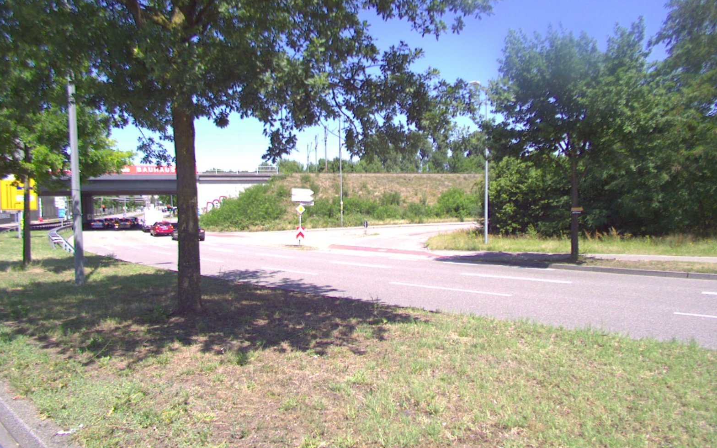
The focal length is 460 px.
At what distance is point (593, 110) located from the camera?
1381 centimetres

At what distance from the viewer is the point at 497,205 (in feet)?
95.4

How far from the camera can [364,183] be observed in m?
61.1

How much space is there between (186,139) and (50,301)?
14.6ft

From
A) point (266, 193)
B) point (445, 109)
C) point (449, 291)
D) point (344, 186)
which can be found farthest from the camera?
point (344, 186)

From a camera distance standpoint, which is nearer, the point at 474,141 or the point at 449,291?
the point at 474,141

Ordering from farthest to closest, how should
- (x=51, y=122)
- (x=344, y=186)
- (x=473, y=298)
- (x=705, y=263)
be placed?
1. (x=344, y=186)
2. (x=705, y=263)
3. (x=51, y=122)
4. (x=473, y=298)

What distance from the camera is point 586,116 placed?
46.7 feet

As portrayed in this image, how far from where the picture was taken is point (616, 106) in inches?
545

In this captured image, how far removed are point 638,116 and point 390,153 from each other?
11.2 meters

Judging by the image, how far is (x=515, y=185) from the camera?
2795 centimetres

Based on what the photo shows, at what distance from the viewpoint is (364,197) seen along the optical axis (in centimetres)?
5763

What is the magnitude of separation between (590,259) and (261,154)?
15.4 m

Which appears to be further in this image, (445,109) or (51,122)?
(51,122)

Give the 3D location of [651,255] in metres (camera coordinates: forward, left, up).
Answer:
(17.46, -11.05, -1.16)

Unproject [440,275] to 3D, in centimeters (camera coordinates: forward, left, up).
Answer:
(1384, -248, -151)

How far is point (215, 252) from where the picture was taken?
997 inches

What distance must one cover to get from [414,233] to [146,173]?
34767mm

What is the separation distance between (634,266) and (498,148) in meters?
6.43

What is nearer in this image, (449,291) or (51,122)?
(449,291)

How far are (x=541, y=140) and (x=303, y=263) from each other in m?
10.3

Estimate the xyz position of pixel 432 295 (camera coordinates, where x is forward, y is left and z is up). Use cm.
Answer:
(956, -154, -144)

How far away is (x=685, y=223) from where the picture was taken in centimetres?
2239
